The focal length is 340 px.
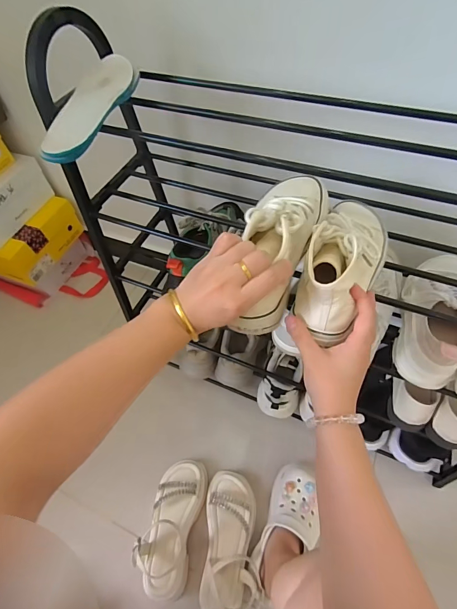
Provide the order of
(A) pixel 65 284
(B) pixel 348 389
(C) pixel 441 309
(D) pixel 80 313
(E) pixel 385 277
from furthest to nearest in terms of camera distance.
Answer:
(D) pixel 80 313 > (A) pixel 65 284 > (E) pixel 385 277 > (C) pixel 441 309 > (B) pixel 348 389

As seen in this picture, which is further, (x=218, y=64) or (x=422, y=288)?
(x=218, y=64)

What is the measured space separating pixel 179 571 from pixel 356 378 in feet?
1.868

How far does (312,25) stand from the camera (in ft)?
2.556

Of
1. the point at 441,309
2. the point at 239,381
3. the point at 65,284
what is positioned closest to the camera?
the point at 441,309

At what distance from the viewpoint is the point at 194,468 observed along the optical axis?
2.446ft

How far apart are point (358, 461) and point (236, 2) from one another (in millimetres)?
964

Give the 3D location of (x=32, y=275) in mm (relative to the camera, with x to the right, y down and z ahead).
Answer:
(-563, -83, 967)

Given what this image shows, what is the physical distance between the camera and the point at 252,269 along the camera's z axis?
295 millimetres

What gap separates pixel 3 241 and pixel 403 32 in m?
1.087

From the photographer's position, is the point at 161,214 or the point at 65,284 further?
the point at 65,284

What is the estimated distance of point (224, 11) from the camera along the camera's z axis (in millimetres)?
783

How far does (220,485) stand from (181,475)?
0.297ft

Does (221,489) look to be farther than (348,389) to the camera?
Yes

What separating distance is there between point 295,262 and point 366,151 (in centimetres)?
33.2

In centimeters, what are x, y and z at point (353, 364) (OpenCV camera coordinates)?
(12.3, 5.8, 32.9)

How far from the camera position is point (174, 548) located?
2.167 ft

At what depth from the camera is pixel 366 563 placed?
0.859 feet

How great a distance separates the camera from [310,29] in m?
0.785

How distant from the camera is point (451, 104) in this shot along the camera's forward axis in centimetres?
72.7

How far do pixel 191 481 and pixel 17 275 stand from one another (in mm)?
729

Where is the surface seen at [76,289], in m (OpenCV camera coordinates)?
(-0.485, -0.049, 1.077)

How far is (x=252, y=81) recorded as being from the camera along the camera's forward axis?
87.4 cm
